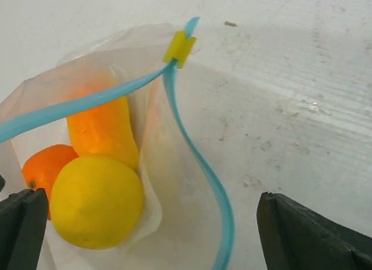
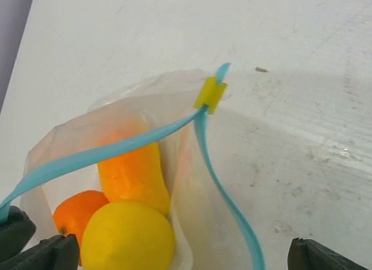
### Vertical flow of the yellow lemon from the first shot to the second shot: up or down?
down

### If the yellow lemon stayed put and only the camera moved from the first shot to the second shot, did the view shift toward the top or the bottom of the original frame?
the top

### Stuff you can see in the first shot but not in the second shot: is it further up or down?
down

